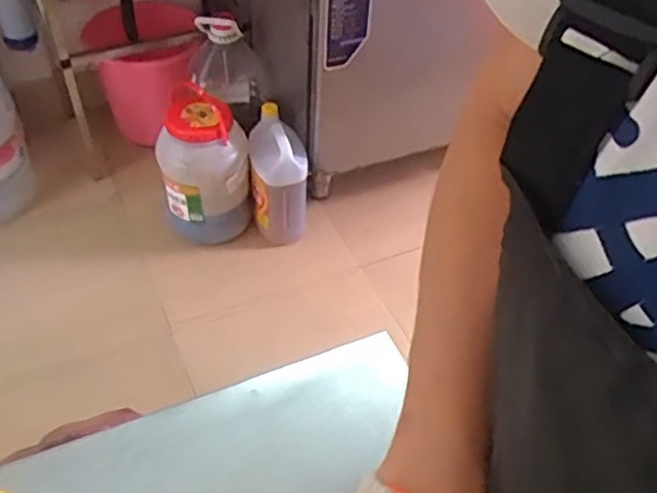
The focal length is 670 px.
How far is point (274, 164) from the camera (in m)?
1.604
